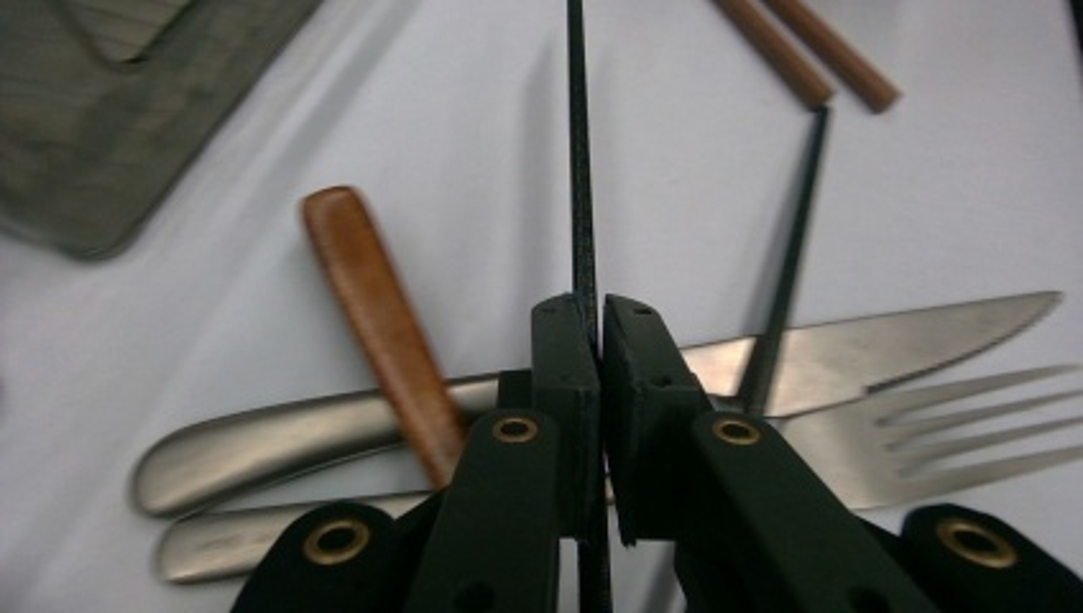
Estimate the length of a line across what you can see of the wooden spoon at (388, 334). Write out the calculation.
Real size ≈ 1.3 cm
Endpoints: (361, 347), (417, 322)
Size in the image = √((417 − 361)² + (347 − 322)²) = 61 px
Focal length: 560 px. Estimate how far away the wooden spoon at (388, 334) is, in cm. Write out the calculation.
Depth = focal length × real size / size in the image = 560 × 1.3 / 61 = 11.9 cm
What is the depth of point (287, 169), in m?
0.157
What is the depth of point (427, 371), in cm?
11.9
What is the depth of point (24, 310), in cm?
13.4
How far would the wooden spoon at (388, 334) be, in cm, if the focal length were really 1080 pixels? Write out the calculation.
Depth = focal length × real size / size in the image = 1080 × 1.3 / 61 = 23.0 cm
